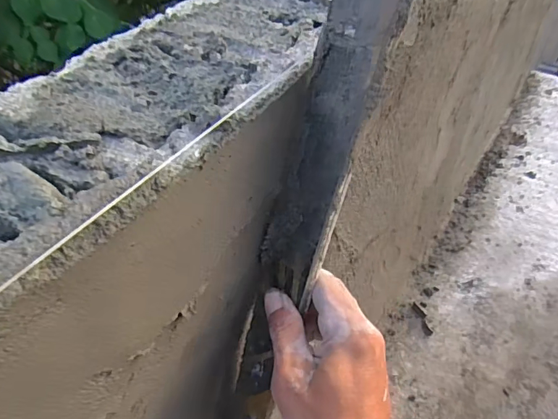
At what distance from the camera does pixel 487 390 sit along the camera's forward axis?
74.2 cm

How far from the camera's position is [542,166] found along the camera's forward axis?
1.19 metres

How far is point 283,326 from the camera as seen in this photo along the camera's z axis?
0.926ft

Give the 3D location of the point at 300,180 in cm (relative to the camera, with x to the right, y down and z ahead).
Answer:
(1.4, -1.7, 28.8)

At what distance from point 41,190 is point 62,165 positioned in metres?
0.03

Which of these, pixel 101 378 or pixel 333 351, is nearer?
pixel 101 378

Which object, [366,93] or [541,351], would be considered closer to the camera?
[366,93]

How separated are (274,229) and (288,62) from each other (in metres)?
0.10

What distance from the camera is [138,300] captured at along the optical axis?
0.22 m

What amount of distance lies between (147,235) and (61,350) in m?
0.06

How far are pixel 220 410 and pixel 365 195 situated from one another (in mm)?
261

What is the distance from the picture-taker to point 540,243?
980 mm

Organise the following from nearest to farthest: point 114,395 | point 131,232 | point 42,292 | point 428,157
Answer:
point 42,292
point 131,232
point 114,395
point 428,157

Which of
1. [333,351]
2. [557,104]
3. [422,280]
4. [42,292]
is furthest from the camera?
[557,104]

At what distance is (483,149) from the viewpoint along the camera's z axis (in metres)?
1.23

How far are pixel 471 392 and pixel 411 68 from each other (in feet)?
1.94

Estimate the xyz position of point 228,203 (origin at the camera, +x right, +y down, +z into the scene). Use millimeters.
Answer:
(-27, -2, 258)

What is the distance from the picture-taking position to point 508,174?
1174 millimetres

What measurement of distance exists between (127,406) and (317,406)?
10.6 cm

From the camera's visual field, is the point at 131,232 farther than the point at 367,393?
No

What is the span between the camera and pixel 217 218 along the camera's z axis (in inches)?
9.98

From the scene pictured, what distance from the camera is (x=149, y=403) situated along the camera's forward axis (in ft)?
0.87

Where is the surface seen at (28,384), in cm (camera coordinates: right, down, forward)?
(-9.9, 7.1, 18.1)
